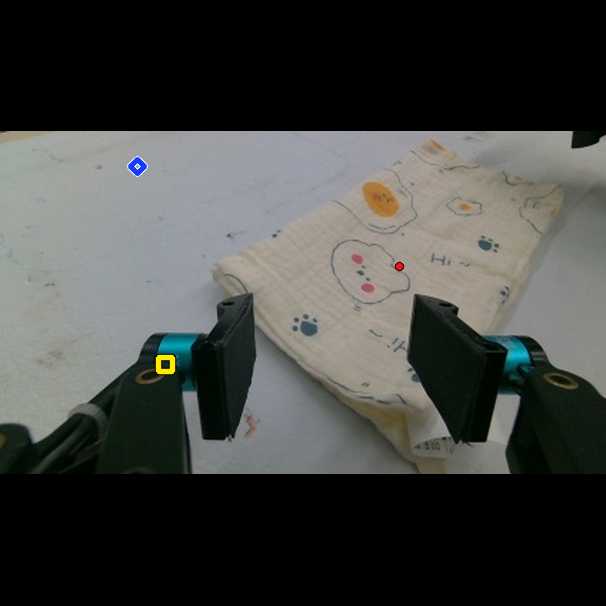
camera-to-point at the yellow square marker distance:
0.070m.
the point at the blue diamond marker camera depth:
0.285m.
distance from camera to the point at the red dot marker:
0.218m.
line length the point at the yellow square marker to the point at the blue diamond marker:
0.284m.
